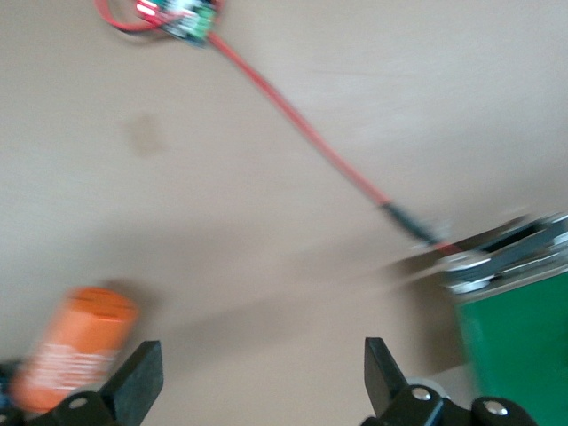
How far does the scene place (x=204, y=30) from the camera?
25.2cm

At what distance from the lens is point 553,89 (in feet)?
0.968

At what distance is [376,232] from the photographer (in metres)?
0.295

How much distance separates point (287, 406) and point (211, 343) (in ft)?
0.301

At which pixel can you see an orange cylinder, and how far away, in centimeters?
(75, 358), 24.6 centimeters

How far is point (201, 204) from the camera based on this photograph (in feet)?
0.907

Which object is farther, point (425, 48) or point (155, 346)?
point (425, 48)

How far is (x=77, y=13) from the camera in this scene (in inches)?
9.79

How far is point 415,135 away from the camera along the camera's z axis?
28.7 centimetres

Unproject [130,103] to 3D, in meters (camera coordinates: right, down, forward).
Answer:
(-0.120, -0.087, 0.260)

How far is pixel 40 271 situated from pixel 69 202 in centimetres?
6.1

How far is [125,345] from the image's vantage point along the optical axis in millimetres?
286

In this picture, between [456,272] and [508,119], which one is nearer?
[456,272]

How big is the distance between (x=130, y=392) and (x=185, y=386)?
198mm

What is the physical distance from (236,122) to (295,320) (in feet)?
0.569

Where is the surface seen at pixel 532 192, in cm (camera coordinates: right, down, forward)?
(22.1, -2.2, 30.6)

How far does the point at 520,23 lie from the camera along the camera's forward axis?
28.5 cm

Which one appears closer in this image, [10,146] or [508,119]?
[10,146]
